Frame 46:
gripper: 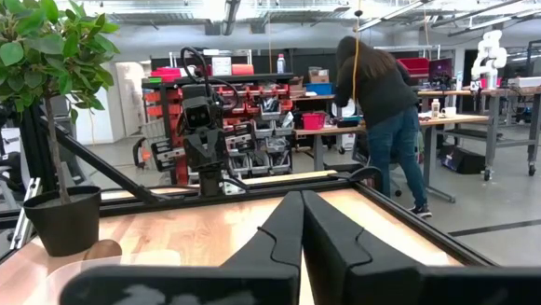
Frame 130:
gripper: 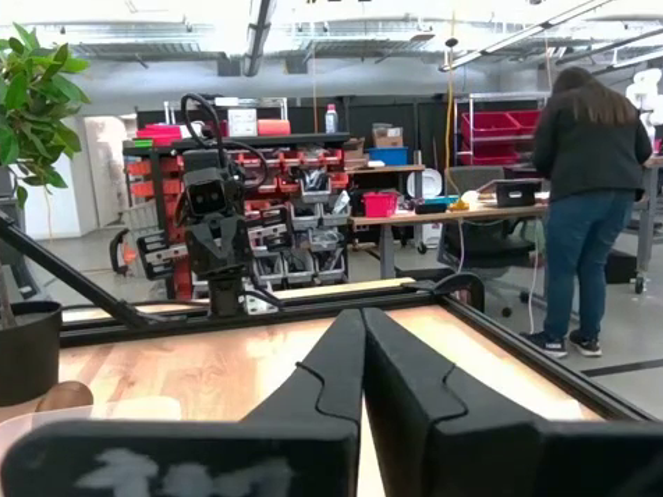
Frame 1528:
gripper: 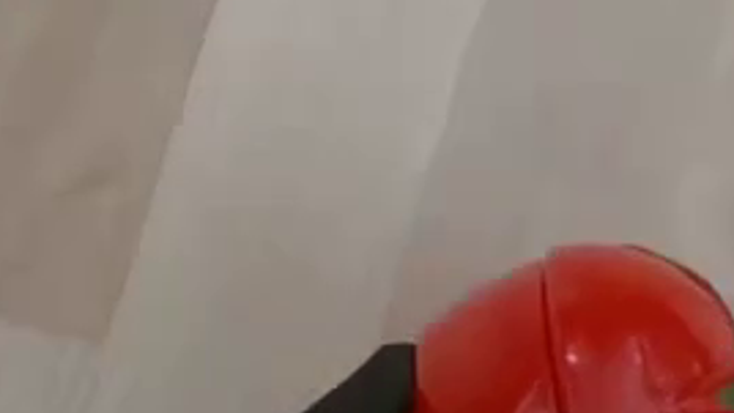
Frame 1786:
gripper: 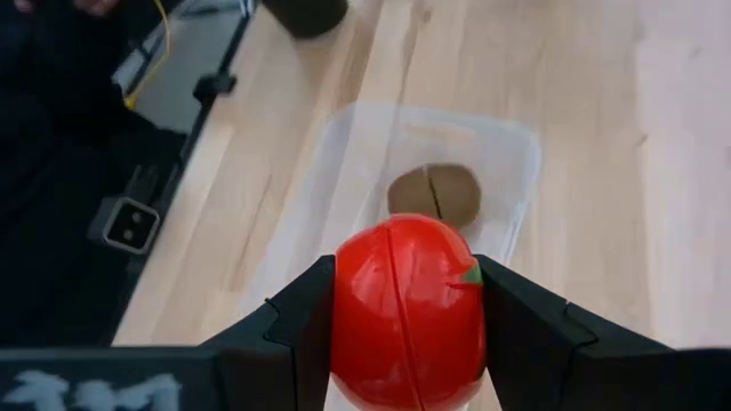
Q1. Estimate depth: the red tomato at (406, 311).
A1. 0.3 ft.

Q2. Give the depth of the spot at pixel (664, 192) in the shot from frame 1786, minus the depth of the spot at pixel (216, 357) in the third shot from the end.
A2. -1.2 ft.

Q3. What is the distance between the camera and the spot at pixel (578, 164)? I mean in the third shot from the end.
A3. 6.7 ft.

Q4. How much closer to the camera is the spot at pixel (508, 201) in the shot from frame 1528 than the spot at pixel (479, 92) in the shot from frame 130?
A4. 15.5 ft.

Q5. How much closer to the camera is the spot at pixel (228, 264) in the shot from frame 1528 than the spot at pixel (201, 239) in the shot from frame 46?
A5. 1.3 ft.

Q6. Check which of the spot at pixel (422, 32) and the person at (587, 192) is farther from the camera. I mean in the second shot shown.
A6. The spot at pixel (422, 32).

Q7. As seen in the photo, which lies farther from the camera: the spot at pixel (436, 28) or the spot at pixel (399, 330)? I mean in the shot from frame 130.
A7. The spot at pixel (436, 28).

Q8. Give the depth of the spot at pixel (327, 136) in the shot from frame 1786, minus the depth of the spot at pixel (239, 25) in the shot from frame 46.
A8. -14.4 ft.

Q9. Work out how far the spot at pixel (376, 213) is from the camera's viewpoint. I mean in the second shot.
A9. 7.8 ft.

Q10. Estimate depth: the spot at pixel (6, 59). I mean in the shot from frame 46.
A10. 1.2 ft.

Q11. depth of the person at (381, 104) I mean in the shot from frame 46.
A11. 6.6 ft.

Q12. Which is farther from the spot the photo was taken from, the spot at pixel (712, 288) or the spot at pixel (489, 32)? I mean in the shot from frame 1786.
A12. The spot at pixel (489, 32).

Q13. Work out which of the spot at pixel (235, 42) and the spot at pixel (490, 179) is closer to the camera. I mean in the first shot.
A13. The spot at pixel (490, 179).

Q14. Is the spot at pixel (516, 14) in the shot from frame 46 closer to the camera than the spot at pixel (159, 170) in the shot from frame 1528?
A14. Nope.

